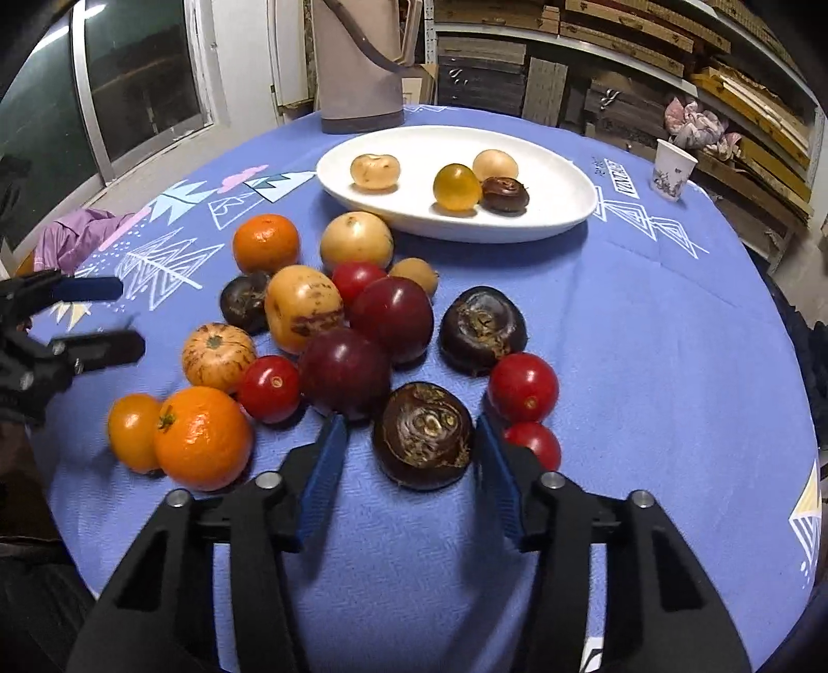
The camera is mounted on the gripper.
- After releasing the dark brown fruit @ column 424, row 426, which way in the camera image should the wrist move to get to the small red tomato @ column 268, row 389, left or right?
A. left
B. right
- A.
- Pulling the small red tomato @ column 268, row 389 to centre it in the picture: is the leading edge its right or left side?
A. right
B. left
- A.
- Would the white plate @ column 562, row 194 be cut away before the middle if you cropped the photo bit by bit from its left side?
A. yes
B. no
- B.
